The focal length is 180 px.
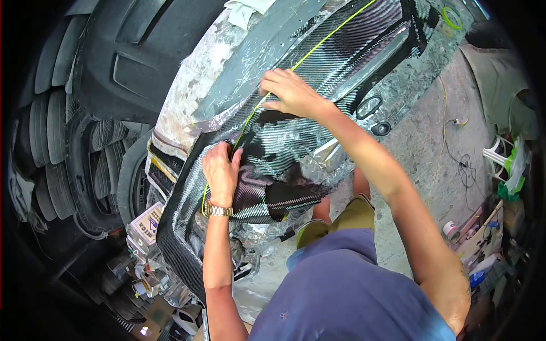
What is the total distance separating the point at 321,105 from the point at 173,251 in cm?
62.2

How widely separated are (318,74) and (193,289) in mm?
751

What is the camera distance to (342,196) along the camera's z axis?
1.29 m

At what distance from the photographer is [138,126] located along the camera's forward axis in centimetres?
124.8

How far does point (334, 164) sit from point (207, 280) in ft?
1.45

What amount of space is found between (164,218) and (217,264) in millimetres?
268

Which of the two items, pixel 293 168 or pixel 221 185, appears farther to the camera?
pixel 293 168

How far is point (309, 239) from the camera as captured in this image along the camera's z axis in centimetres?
72.0

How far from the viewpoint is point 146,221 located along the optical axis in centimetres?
61.3

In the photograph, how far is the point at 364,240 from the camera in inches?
20.06

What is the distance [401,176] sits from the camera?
10.22 inches

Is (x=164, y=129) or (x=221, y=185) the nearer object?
(x=221, y=185)

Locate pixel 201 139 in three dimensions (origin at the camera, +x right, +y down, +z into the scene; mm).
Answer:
(-188, -98, 407)

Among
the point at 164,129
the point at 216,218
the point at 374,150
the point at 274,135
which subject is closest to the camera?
the point at 374,150

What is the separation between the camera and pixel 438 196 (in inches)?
41.94

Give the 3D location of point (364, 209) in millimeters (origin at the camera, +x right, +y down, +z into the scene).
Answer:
(369, 129, 660)

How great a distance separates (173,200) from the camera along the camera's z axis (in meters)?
0.46

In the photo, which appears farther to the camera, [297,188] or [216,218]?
[297,188]

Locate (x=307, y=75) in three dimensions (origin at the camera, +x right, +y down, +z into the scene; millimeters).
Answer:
(72, -242, 354)

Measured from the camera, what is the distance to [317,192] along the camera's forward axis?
1.700ft

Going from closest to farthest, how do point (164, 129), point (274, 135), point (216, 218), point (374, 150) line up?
1. point (374, 150)
2. point (216, 218)
3. point (274, 135)
4. point (164, 129)

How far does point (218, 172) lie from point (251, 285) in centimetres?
206.9

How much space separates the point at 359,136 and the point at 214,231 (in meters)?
0.35
